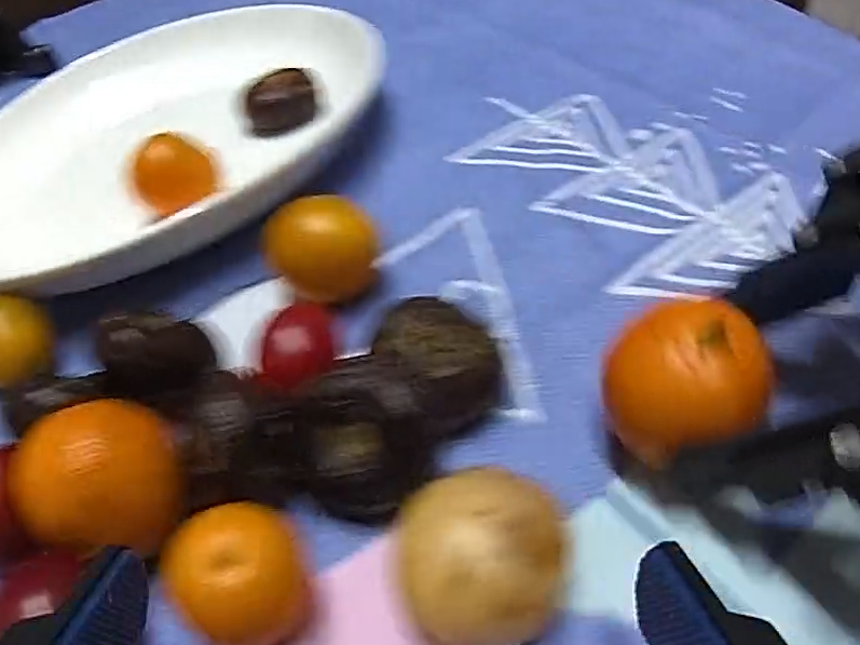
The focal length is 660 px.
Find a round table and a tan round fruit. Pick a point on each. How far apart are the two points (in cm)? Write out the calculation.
Round table: pixel (615, 21), depth ~ 34.2 cm
Tan round fruit: pixel (483, 556), depth ~ 13.0 cm
Difference across the image ~ 27.4 cm
Depth difference = 34.2 - 13.0 = 21.2 cm
Straight-line distance = sqrt(difference across the image**2 + depth difference**2) = sqrt(27.4**2 + 21.2**2) = 34.6 cm
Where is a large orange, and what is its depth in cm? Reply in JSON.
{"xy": [685, 375], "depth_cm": 14.0}
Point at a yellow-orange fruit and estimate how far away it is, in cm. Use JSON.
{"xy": [319, 246], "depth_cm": 20.7}
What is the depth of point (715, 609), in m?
0.087
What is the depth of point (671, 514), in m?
0.156
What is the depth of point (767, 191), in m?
0.229
